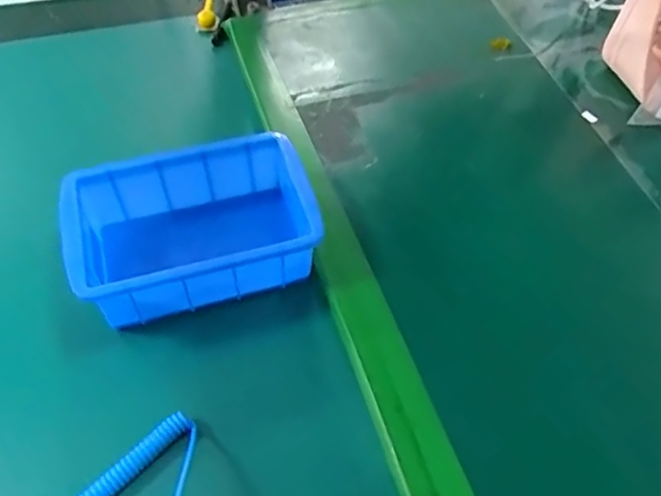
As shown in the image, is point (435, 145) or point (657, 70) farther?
point (435, 145)

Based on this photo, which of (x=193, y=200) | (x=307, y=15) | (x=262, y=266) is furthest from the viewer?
(x=307, y=15)

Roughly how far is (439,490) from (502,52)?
14.79 inches

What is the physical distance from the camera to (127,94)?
66.4 cm

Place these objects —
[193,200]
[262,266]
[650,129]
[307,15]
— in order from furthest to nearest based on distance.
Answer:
[307,15] → [650,129] → [193,200] → [262,266]

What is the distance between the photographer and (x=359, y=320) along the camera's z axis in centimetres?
35.7

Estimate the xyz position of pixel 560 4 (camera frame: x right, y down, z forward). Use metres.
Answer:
(0.218, -0.230, 0.546)

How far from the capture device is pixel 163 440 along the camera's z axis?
0.31 meters

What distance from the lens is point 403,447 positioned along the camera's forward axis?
310 mm

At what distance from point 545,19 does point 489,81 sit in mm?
95

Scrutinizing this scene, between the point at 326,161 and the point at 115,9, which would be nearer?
the point at 326,161

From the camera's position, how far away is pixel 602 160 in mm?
501

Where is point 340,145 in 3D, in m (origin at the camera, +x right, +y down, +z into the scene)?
(0.008, -0.078, 0.440)

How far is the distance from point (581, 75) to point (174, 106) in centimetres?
47.7

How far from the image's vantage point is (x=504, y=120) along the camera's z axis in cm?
52.4

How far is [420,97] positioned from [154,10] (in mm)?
273

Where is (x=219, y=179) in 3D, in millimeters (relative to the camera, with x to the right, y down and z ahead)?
(-76, -47, 397)

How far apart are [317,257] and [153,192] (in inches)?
4.64

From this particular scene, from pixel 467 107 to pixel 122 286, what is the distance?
0.34 meters

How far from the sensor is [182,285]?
33.0 cm

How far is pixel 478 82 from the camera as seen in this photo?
0.51 metres

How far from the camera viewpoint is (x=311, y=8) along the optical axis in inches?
19.91

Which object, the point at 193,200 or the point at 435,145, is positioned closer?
the point at 193,200
